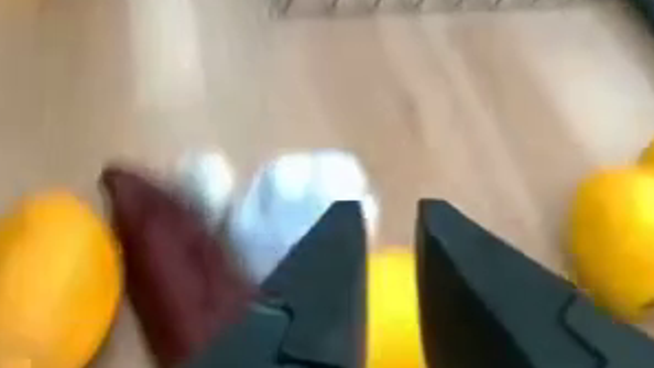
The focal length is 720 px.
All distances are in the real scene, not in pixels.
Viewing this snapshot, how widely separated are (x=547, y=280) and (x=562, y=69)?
382mm

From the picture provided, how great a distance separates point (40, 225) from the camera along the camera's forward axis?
24.9cm

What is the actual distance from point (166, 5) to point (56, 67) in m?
0.079

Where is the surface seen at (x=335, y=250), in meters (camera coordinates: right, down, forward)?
(0.001, 0.008, 0.088)

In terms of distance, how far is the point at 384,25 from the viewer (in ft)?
1.414

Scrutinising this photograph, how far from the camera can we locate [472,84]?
1.344 ft

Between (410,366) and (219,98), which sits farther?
(219,98)

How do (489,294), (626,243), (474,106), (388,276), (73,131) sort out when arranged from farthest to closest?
1. (474,106)
2. (73,131)
3. (626,243)
4. (388,276)
5. (489,294)

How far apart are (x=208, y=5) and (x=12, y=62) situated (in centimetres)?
11.5

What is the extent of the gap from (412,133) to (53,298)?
204mm

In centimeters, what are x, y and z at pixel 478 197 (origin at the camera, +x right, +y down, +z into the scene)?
(7.5, 0.6, 35.6)

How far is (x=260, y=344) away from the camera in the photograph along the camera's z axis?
6.6 centimetres

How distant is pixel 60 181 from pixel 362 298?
0.264 meters

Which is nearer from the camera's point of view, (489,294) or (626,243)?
(489,294)

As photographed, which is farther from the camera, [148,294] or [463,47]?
[463,47]

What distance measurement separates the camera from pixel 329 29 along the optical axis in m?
0.421

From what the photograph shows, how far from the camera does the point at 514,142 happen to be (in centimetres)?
38.6

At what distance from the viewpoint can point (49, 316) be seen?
0.768 ft

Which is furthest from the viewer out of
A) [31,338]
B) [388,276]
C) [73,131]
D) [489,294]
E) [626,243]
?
[73,131]

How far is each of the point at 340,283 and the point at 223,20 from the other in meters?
0.351

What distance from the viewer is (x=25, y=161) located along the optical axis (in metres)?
0.322

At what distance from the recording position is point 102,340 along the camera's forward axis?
0.848 feet

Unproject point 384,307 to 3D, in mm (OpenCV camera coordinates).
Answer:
(20, 44, 262)
